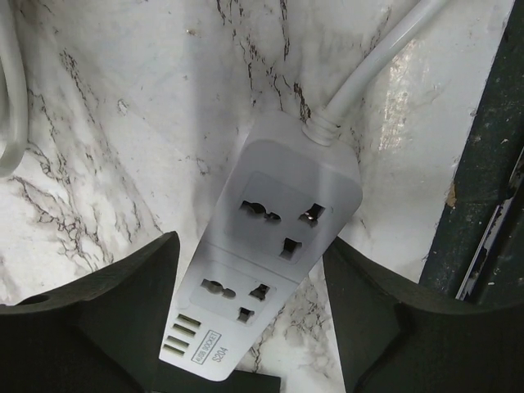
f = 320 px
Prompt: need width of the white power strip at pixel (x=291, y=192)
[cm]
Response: approx. 4.5 cm

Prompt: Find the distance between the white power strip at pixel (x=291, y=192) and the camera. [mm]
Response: approx. 115 mm

